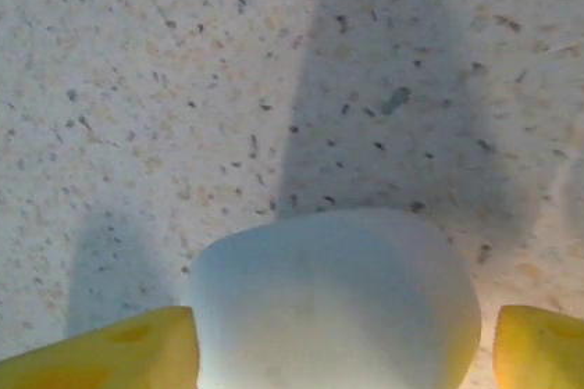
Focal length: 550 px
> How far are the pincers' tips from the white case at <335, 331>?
~1.3 centimeters
